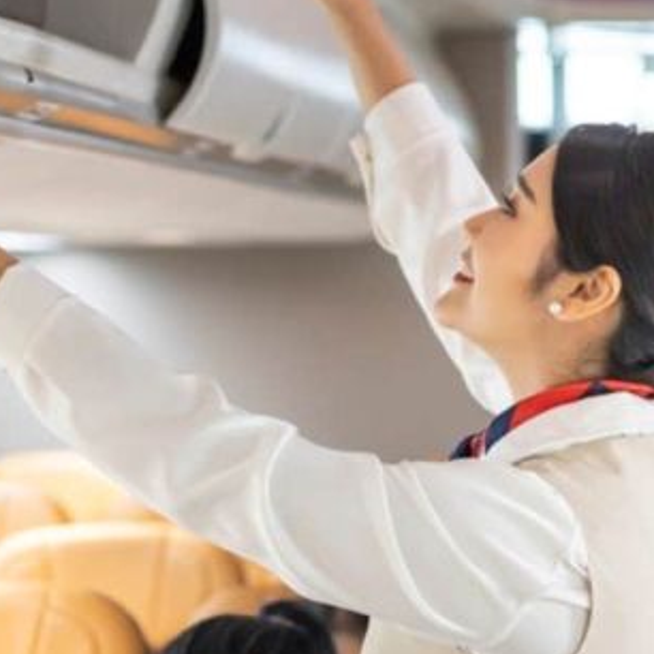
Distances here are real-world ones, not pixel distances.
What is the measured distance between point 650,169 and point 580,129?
0.38 ft

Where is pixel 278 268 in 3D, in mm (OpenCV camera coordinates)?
(-175, -214, 8246)

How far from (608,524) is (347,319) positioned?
599cm

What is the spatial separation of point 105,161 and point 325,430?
4271 millimetres

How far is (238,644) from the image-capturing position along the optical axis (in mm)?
3568

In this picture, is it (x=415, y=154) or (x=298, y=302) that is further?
(x=298, y=302)

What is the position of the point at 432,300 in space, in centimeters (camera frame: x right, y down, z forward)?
(14, -4, 304)

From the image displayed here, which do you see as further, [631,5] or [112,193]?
[631,5]

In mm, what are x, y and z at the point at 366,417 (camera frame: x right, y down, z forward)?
(145, 332, 8260)

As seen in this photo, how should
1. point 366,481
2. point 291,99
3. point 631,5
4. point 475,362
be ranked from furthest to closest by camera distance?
point 631,5 → point 291,99 → point 475,362 → point 366,481

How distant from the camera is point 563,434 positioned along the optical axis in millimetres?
2315

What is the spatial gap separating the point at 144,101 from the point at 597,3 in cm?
456

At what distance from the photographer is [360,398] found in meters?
8.26

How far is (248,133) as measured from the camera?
14.5 ft

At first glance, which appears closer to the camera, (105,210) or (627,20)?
(105,210)

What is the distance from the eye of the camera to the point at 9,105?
10.6 feet

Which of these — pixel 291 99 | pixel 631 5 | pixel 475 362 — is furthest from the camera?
pixel 631 5

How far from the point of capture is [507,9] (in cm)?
788

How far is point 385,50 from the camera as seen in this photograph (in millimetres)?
3141

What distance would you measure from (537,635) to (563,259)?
0.40 metres

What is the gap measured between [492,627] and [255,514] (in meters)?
0.28

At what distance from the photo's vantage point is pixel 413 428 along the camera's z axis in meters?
8.25

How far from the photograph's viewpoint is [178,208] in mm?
5632
